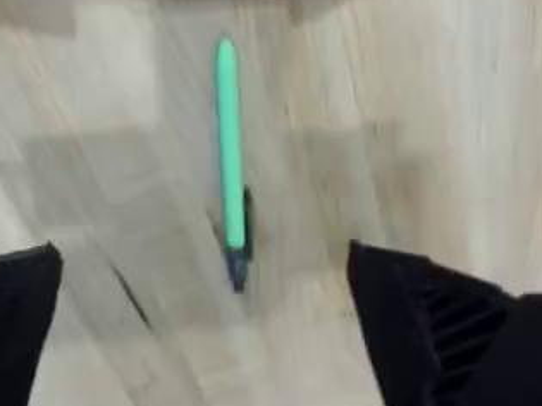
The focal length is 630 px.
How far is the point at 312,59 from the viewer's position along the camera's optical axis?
0.307 meters

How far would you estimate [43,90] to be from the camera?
11.25 inches

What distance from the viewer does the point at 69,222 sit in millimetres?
323

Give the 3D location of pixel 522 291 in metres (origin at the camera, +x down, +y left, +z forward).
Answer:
(0.056, -0.157, 0.416)

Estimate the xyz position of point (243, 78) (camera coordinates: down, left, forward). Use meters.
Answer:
(-0.060, 0.014, 0.304)

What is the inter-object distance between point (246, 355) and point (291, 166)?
134 millimetres

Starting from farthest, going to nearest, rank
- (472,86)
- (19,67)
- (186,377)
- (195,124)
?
(186,377) > (472,86) > (195,124) > (19,67)

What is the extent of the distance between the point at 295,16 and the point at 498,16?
99mm

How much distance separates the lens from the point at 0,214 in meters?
0.312

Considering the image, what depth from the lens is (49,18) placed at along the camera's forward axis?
270mm

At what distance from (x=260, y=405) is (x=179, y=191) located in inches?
6.93

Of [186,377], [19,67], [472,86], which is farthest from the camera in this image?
[186,377]

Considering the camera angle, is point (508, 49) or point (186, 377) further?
point (186, 377)

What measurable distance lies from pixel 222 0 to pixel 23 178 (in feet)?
0.427

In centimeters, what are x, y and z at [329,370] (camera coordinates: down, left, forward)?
(11.1, -3.8, 41.9)

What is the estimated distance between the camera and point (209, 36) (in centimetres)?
29.1

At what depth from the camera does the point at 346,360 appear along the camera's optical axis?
0.416 m

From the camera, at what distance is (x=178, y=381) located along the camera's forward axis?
39.6 cm

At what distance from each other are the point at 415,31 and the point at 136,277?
0.634 feet

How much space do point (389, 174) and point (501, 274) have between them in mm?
112

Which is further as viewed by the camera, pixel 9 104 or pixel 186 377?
pixel 186 377

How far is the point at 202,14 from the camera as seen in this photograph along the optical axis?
285mm
